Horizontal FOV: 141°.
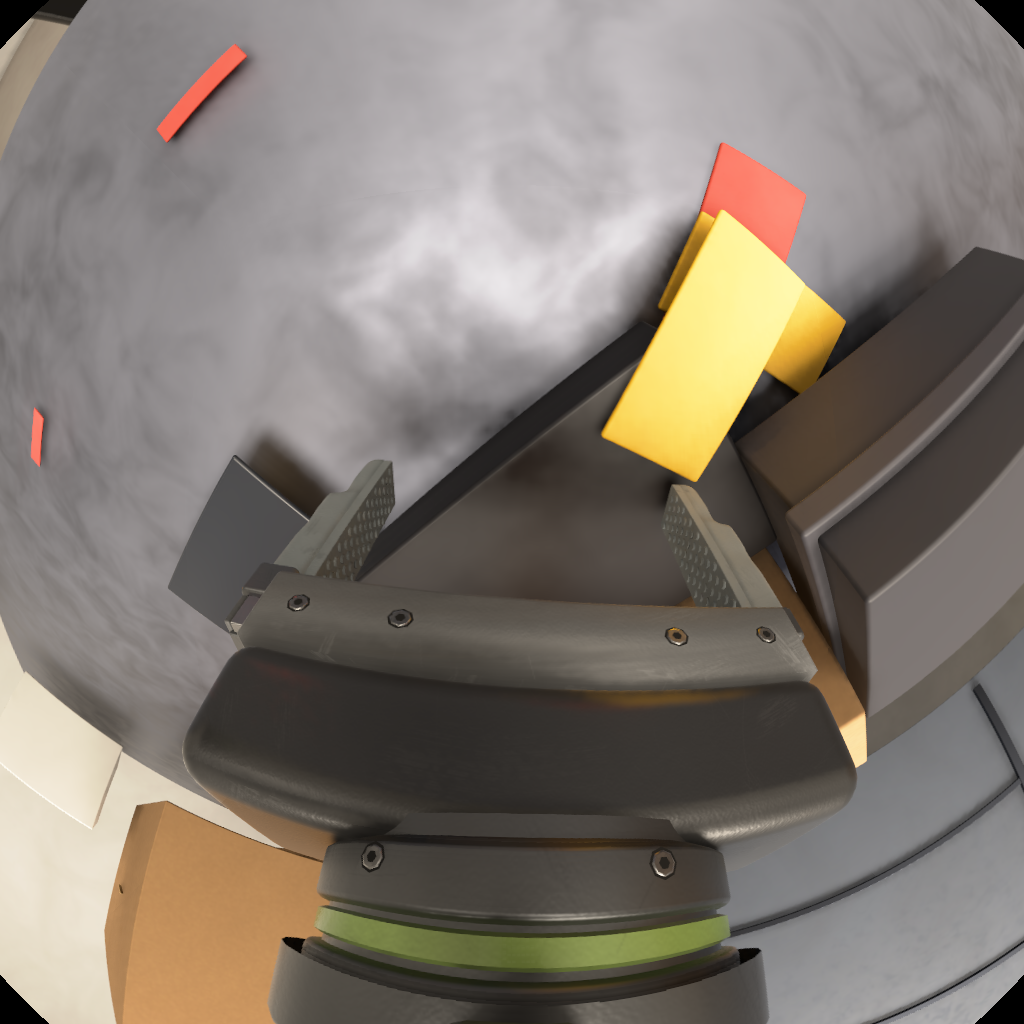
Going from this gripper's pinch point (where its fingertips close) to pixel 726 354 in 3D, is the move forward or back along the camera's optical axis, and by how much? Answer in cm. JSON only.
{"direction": "back", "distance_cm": 2.8}

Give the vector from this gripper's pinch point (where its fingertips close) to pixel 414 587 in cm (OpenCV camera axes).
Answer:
(-5.6, 4.5, 3.6)

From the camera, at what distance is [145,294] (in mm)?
134

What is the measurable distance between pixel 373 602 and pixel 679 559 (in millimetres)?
112

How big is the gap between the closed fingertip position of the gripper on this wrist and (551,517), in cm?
2.0

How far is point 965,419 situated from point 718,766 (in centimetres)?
15.1

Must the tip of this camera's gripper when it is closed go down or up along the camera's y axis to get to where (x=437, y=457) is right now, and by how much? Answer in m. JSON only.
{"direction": "up", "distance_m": 0.019}

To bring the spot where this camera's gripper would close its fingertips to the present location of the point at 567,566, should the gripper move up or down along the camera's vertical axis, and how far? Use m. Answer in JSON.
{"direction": "down", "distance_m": 0.033}

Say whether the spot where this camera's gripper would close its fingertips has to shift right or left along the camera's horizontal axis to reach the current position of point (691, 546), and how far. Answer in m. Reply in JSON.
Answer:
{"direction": "right", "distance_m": 0.053}

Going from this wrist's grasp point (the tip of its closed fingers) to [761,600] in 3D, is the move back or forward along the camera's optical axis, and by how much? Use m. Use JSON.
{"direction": "back", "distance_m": 0.066}

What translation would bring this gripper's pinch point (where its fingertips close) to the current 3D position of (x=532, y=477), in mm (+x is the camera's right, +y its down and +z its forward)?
(0, -6, 3)

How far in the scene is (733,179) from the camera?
0.12m

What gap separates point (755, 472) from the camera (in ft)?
0.50

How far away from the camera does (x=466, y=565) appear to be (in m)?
0.19

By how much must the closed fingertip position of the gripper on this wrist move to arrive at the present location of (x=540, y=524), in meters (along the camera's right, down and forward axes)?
(0.005, 0.013, 0.016)

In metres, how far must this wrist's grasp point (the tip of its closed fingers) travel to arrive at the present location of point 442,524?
0.04

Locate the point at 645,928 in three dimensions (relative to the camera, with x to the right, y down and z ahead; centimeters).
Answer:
(1.4, 4.2, 2.5)

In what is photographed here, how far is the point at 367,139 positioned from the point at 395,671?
187 millimetres

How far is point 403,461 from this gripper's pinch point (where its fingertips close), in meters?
0.07

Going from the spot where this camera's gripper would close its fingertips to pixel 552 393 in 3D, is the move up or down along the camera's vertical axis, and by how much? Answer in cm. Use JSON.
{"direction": "up", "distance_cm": 4.4}
